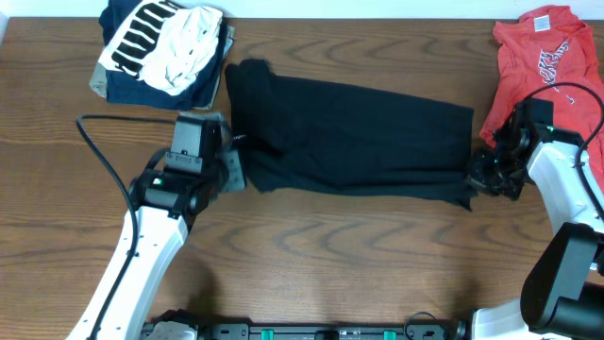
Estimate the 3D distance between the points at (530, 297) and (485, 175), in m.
0.325
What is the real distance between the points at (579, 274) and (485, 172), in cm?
35.4
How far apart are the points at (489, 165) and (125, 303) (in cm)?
62.3
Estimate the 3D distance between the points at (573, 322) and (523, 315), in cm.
5.6
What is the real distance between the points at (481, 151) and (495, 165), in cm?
5.5
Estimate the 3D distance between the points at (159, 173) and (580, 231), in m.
0.472
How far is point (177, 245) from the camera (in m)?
0.512
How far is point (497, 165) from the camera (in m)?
0.734
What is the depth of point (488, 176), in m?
0.765
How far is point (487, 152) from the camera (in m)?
0.788
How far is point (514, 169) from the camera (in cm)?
69.2
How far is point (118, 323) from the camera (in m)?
0.420
